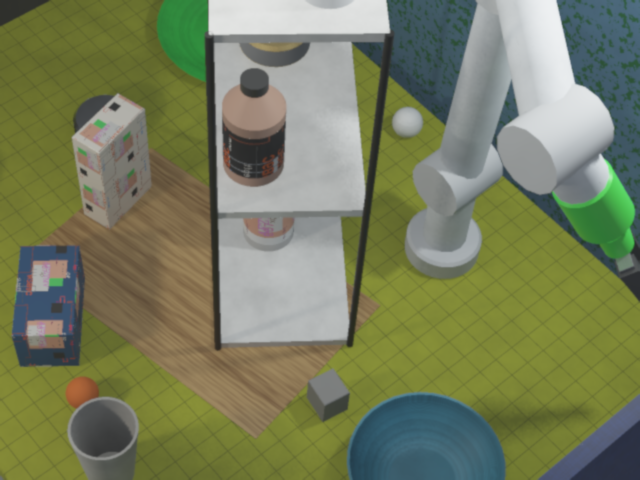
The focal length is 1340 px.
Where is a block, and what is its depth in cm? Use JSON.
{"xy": [328, 395], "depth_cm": 159.9}
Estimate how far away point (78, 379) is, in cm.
160.2
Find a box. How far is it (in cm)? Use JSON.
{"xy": [113, 160], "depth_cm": 168.5}
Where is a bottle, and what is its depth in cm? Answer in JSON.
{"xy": [253, 130], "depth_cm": 138.9}
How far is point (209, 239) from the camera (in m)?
1.773
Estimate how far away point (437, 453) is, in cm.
160.6
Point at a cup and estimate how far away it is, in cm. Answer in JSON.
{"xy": [105, 438], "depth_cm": 156.4}
